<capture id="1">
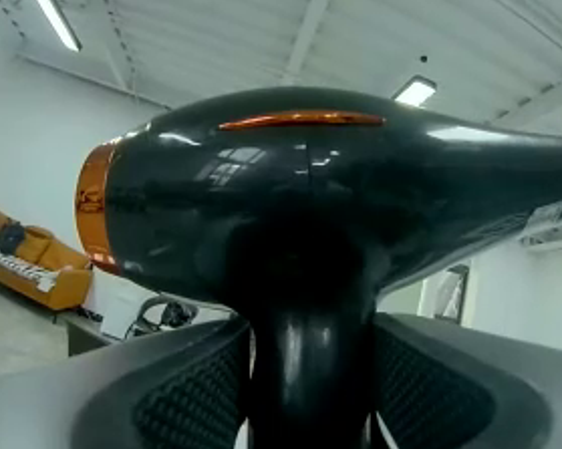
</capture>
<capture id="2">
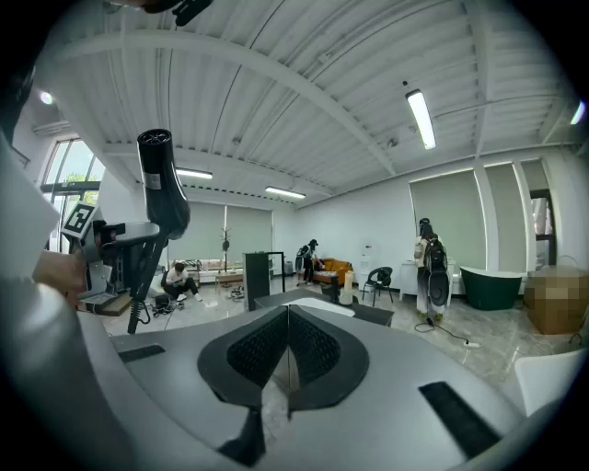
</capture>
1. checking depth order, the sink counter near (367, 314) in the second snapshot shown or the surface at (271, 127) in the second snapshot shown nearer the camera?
The sink counter near (367, 314) in the second snapshot shown.
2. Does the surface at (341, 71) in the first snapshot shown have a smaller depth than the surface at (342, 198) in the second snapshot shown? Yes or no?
Yes.
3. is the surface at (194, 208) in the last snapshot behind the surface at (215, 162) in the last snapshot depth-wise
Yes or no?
Yes.
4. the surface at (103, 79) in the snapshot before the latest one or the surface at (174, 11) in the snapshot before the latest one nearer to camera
The surface at (174, 11) in the snapshot before the latest one.
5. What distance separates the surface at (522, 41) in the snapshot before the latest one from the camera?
137 centimetres.
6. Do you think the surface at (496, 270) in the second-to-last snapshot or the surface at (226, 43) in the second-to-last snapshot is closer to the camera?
The surface at (226, 43) in the second-to-last snapshot.
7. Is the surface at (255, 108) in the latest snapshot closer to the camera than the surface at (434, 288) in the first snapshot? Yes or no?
Yes.
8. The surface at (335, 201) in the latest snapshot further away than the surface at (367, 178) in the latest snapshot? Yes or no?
Yes.
